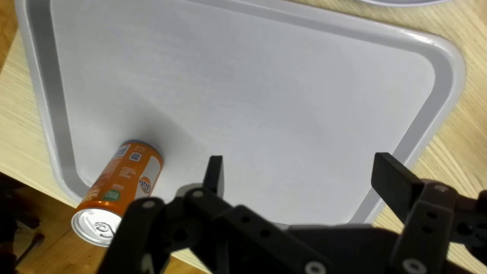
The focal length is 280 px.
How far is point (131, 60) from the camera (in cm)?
27.7
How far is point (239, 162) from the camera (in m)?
0.341
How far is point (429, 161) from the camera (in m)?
0.330
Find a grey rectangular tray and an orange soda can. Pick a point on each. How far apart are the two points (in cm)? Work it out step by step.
Grey rectangular tray: at (247, 94), depth ~ 29.2 cm
Orange soda can: at (121, 175), depth ~ 27.8 cm
Offset in the image plane ~ 15.0 cm
Depth offset = 29.2 - 27.8 = 1.4 cm
Distance = sqrt(offset in the image plane**2 + depth offset**2) = sqrt(15.0**2 + 1.4**2) = 15.1 cm
